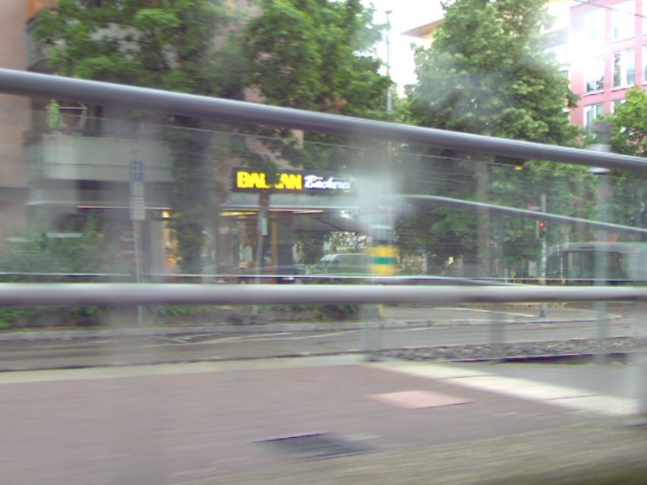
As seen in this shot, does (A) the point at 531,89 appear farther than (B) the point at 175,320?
Yes

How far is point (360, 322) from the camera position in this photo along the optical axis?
446 cm

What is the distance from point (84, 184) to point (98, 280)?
1894 centimetres

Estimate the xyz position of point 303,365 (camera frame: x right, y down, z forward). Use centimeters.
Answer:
(-11, 58, 392)

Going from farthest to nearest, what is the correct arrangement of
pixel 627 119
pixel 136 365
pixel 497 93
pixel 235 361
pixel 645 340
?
pixel 497 93 → pixel 627 119 → pixel 235 361 → pixel 136 365 → pixel 645 340

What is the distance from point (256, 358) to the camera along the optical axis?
13.5ft

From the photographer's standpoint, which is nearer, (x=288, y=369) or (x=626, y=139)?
(x=288, y=369)

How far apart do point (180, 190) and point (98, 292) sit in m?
17.2

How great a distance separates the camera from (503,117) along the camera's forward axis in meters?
29.8

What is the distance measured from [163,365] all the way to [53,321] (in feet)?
42.7

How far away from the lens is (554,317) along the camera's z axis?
10.7 m

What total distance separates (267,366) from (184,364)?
1.35 feet

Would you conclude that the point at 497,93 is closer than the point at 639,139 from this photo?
No

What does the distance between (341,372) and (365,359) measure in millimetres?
385

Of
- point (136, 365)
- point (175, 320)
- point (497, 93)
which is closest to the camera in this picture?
point (136, 365)

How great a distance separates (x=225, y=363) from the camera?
3.96m

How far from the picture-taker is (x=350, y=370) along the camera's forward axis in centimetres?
406

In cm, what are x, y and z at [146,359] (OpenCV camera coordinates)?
(-90, 57, 394)

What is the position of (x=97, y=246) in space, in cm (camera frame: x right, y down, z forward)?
(-52, 1, 177)

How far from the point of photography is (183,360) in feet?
13.1

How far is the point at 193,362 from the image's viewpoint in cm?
396

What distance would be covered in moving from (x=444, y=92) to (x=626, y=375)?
2884 cm

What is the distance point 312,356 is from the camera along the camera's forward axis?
4239mm
